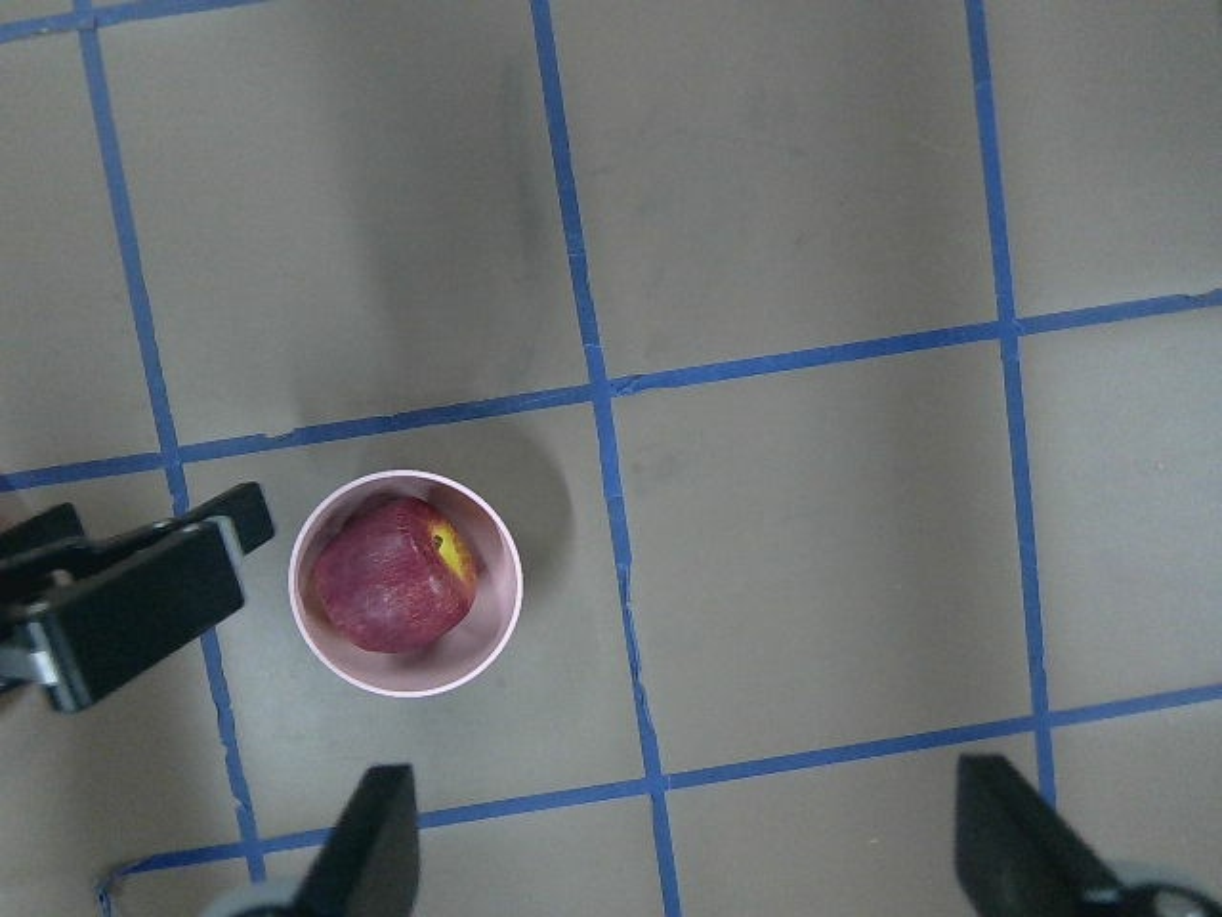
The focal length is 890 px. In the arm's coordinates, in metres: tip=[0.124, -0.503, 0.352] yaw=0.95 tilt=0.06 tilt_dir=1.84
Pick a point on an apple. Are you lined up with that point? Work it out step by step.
Apple: pixel (396, 574)
Where the gripper would land: (617, 529)
Offset right in the picture: about -0.114 m
Offset up in the picture: about -0.011 m
Picture right, in the arm's axes = (cos(yaw), sin(yaw)) = (cos(0.95), sin(0.95)) = (0.582, 0.813)
Picture up, in the arm's axes = (-sin(yaw), cos(yaw)) = (-0.813, 0.582)
Move = offset right * picture right + offset up * picture up = -0.114 * (0.582, 0.813) + (-0.011) * (-0.813, 0.582) = (-0.057, -0.099) m
New position = tip + move = (0.124, -0.503) + (-0.057, -0.099) = (0.067, -0.602) m
Length of the move = sqrt((-0.057)^2 + (-0.099)^2) = 0.114 m
Lined up (within 0.02 m)? 0.114 >= 0.02, so no
